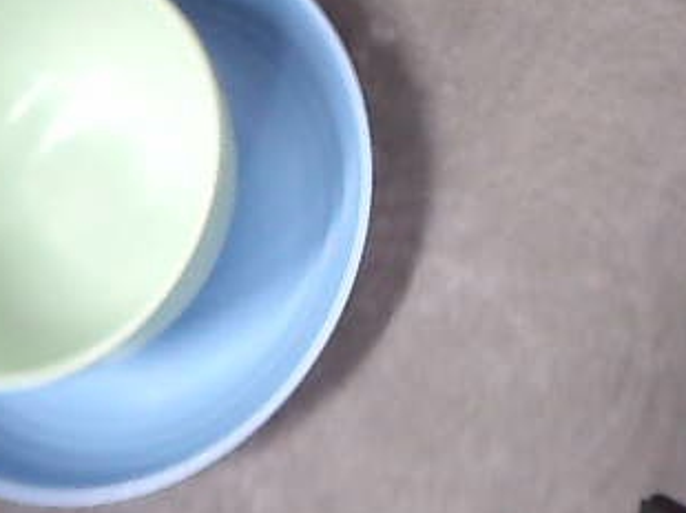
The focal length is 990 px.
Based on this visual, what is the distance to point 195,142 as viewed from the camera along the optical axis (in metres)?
0.319

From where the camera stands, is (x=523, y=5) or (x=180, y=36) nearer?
(x=180, y=36)

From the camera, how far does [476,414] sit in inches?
11.84

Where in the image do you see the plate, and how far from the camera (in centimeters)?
(295,206), 32.7 centimeters

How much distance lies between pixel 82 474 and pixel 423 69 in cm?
17.1

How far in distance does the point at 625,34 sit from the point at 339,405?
0.471 ft

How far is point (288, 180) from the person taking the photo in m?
0.329

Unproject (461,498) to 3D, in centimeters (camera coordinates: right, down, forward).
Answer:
(3.5, 7.2, 29.7)

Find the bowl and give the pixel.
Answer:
[27, 162]

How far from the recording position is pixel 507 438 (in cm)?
29.7

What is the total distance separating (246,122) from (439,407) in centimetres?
11.5

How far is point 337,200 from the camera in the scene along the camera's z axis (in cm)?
32.0

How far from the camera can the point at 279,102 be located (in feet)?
1.097

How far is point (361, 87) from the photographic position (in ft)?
1.099

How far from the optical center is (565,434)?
0.962ft

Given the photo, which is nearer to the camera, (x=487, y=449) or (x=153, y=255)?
(x=487, y=449)

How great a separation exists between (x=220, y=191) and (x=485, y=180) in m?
0.087

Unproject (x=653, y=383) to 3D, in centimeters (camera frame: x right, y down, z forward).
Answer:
(8.8, 3.6, 29.0)
